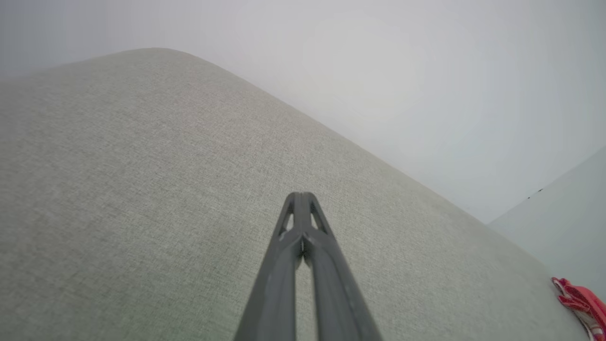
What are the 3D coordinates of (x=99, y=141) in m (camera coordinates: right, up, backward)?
(-0.175, 0.017, -0.197)

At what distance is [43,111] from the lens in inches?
7.77

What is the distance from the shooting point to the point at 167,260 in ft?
0.51

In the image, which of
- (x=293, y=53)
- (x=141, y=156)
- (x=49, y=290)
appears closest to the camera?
(x=49, y=290)

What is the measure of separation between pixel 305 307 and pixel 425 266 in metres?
0.17

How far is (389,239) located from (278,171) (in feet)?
0.50

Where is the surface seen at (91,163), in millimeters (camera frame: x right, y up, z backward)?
(-166, -1, -179)

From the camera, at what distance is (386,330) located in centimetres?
19.3

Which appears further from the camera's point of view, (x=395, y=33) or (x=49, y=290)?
(x=395, y=33)

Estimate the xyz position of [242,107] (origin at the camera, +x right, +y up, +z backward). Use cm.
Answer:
(-8.7, 8.0, -34.4)

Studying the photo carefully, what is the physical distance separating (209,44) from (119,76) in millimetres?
323

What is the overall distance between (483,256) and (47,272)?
0.50 metres

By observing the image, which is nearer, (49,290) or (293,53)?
(49,290)

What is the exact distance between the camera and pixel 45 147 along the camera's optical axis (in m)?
0.17

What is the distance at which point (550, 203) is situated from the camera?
726mm

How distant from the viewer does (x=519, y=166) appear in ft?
2.08

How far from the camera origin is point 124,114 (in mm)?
234

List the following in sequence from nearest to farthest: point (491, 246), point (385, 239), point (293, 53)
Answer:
point (385, 239) < point (491, 246) < point (293, 53)

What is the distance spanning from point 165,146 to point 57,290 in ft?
0.45

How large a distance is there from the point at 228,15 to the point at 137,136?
0.43 meters

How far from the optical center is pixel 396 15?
1.568 ft

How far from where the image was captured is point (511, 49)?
47.6cm

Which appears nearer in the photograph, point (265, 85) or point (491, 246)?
point (491, 246)
